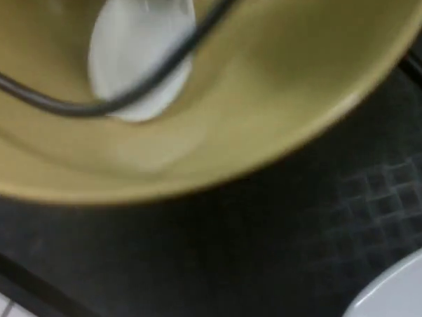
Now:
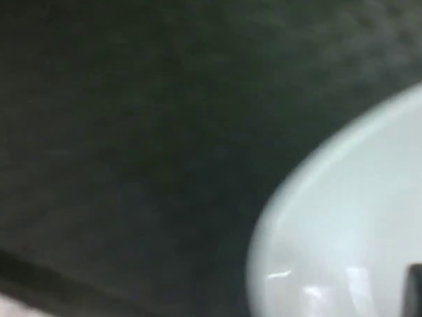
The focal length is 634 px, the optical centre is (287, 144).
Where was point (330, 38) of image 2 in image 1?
[395, 178]
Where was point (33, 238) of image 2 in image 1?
[120, 311]
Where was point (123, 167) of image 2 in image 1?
[207, 260]
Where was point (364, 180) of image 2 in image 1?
[417, 298]
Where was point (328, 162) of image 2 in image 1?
[390, 276]
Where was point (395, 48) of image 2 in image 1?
out of view
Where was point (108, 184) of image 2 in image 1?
[192, 272]
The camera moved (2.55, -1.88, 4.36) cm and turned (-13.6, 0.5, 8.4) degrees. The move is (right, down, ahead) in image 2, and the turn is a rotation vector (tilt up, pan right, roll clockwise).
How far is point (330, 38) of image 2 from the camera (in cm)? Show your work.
Match in image 1: (395, 178)
Lens distortion: small
Without the rotation = (395, 178) rotated by (13.6, -0.5, -8.4) degrees = (384, 11)
Parallax in x = 384 - 330 = 54 px
Pixels from centre = 384 - 287 = 97 px
Depth = (focal length * move right - pixels from centre * move ahead) / parallax = (634 * 2.55 - 97 * 4.36) / 54 = (1616.7 - 422.92) / 54 = 1193.78 / 54 = 22.1 cm
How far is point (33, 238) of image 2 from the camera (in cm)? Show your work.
Match in image 1: (120, 311)
Lens distortion: small
Without the rotation = (120, 311) rotated by (13.6, -0.5, -8.4) degrees = (135, 179)
Parallax in x = 135 - 33 = 102 px
Pixels from centre = 135 - 287 = -152 px
Depth = (focal length * move right - pixels from centre * move ahead) / parallax = (634 * 2.55 - (-152) * 4.36) / 102 = (1616.7 - (-662.72)) / 102 = 2279.42 / 102 = 22.3 cm
